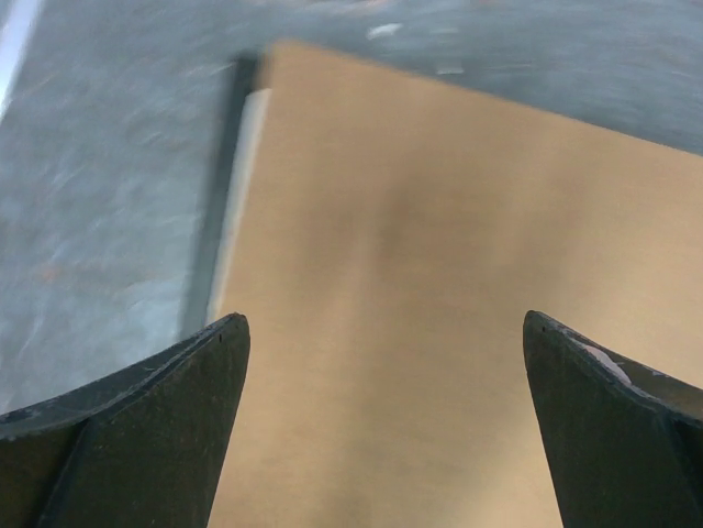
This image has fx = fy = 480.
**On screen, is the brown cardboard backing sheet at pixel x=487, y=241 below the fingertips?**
no

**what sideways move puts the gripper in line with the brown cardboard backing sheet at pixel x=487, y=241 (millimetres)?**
65 to the right

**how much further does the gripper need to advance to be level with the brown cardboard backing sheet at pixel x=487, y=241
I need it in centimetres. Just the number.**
12.3

